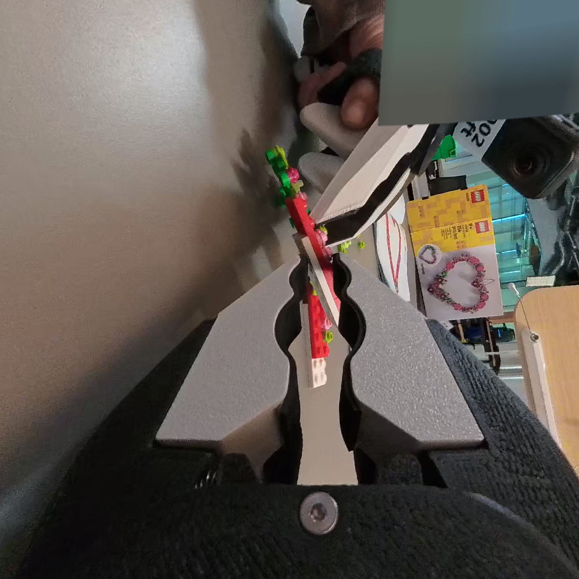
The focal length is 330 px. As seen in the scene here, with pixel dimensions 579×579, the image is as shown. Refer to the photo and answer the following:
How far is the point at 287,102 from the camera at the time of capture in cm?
21.4

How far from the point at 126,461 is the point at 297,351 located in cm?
12.0

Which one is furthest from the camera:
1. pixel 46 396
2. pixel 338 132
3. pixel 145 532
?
pixel 338 132

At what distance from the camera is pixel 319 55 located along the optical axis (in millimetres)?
220

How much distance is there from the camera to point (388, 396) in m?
0.07

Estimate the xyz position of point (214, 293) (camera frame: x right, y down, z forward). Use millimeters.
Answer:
(-28, 2, 131)

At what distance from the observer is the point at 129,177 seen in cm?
10.6

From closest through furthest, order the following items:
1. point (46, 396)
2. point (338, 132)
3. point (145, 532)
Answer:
point (145, 532) < point (46, 396) < point (338, 132)

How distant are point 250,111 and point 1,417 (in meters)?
0.16

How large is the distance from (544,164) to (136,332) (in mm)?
238

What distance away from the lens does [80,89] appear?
97 millimetres

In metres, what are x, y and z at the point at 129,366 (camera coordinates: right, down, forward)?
(-0.045, 0.022, 0.098)

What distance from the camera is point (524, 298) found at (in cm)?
48.8

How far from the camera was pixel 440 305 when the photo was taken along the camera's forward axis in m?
0.62

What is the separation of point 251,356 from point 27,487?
0.172ft

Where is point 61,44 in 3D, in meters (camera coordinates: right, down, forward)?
(-0.061, -0.066, 0.094)

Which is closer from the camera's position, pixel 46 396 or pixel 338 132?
pixel 46 396

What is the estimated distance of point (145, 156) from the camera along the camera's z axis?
112mm

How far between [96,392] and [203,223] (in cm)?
6.9

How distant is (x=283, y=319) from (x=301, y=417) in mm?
94

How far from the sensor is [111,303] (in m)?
0.10
